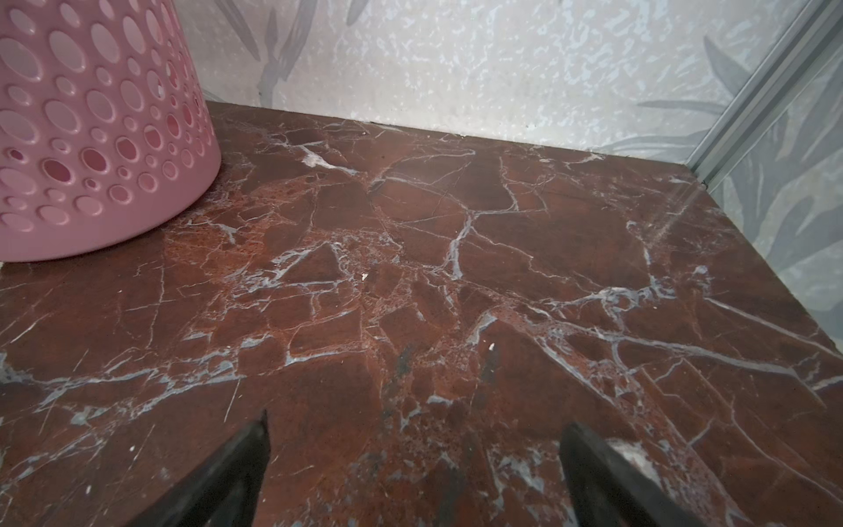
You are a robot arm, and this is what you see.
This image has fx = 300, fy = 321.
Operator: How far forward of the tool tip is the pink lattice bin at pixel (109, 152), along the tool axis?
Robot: About 146 millimetres along the axis.
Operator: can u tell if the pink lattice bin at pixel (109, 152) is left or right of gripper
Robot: Left!
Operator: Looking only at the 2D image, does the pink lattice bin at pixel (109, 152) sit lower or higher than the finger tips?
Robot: The pink lattice bin at pixel (109, 152) is higher in the 2D image.
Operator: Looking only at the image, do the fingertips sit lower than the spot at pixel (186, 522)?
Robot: No.
